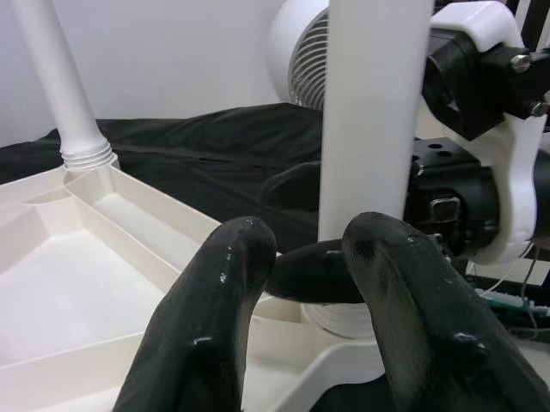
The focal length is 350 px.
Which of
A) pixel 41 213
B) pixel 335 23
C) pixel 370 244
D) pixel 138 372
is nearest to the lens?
pixel 138 372

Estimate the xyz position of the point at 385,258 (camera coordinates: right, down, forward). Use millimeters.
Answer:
(22, 11, 74)

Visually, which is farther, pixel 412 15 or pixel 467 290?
pixel 412 15

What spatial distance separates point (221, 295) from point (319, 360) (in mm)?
131

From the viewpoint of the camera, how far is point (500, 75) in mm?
120

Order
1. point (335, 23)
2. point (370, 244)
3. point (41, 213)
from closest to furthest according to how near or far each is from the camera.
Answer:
1. point (370, 244)
2. point (335, 23)
3. point (41, 213)

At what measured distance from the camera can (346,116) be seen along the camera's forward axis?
4.95 inches

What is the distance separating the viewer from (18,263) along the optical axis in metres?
0.318

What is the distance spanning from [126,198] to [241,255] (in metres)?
0.358

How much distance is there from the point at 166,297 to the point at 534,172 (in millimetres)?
150

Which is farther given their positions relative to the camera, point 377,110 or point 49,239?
point 49,239

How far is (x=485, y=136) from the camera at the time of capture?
14.4cm

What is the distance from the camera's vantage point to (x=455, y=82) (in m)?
0.128

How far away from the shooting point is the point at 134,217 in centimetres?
36.2

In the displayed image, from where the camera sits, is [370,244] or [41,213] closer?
[370,244]

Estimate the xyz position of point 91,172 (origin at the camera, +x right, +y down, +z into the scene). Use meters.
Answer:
(-0.209, -0.040, 0.388)

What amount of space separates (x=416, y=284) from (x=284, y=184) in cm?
13.2

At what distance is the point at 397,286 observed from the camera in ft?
0.225

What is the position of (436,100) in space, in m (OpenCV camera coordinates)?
(0.062, -0.043, 0.138)

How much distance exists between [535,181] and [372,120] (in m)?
0.078

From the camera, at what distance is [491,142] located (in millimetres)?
143

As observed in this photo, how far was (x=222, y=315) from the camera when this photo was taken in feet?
0.198

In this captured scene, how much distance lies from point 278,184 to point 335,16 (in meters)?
0.093
